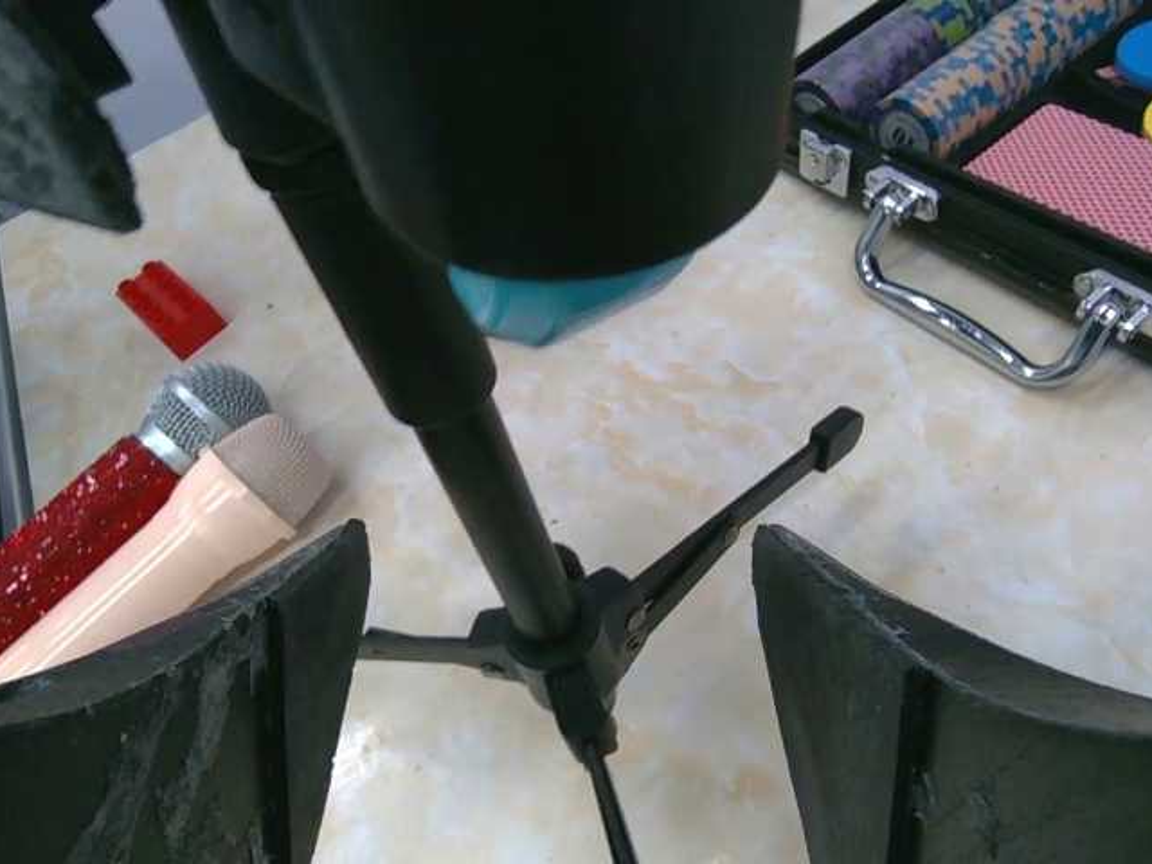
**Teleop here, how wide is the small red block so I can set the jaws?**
31 millimetres

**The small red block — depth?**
415 millimetres

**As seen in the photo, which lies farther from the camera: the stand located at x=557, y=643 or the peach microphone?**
the peach microphone

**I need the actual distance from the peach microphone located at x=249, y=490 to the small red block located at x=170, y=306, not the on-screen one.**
173 millimetres

